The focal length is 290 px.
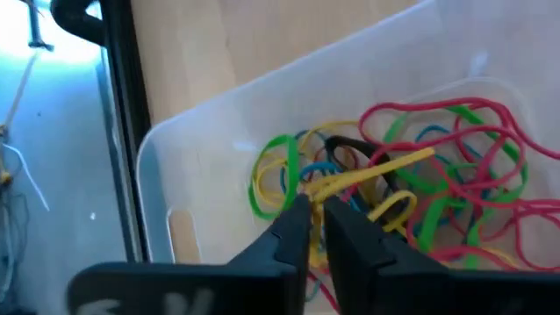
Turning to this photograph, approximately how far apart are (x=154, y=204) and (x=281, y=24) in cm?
18.3

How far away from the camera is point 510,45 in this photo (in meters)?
0.146

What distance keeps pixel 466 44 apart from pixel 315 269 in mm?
155

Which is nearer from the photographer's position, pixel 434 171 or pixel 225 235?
pixel 434 171

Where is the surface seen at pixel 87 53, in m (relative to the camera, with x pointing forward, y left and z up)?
(0.313, 0.212, 0.114)

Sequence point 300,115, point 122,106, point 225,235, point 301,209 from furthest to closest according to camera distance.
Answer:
point 122,106, point 225,235, point 300,115, point 301,209

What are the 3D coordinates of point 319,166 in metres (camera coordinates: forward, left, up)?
(0.165, -0.023, -0.005)

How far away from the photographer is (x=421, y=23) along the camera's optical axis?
16.5 centimetres

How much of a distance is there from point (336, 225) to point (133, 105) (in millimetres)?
245

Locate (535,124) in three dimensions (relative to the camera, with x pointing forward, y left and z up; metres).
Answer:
(0.139, -0.127, 0.017)

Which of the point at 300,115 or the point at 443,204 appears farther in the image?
the point at 300,115

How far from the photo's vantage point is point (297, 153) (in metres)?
0.183

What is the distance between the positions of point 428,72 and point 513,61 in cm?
3.9

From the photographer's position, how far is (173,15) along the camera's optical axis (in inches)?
10.14

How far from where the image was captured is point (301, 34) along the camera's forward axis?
0.200 meters

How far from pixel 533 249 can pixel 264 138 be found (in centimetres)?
16.3

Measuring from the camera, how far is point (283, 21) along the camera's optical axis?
20.6cm

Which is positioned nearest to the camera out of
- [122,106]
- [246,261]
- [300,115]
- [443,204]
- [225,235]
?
[246,261]

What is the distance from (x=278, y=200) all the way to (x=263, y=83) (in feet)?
0.283

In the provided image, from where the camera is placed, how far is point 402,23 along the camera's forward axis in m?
0.170

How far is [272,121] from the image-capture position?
0.674ft

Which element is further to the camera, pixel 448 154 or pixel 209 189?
pixel 209 189

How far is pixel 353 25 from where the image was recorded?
0.602 feet
